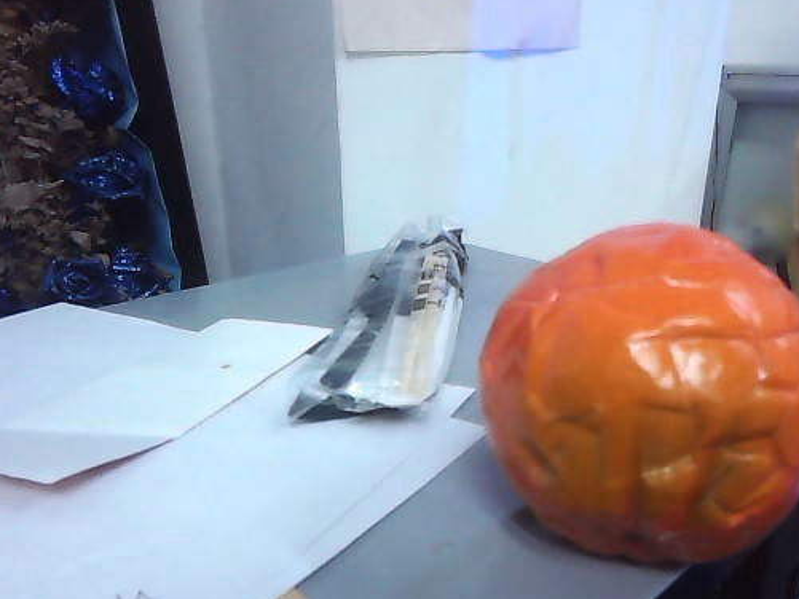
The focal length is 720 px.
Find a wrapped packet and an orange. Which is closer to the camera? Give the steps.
Wrapped packet: at (388, 322), depth ≈ 29.7 cm
Orange: at (653, 391), depth ≈ 13.6 cm
Depths: 13.6 < 29.7
Closer to the camera: orange
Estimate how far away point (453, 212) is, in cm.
65.0
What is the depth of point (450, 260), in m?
0.363
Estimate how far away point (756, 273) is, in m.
0.152
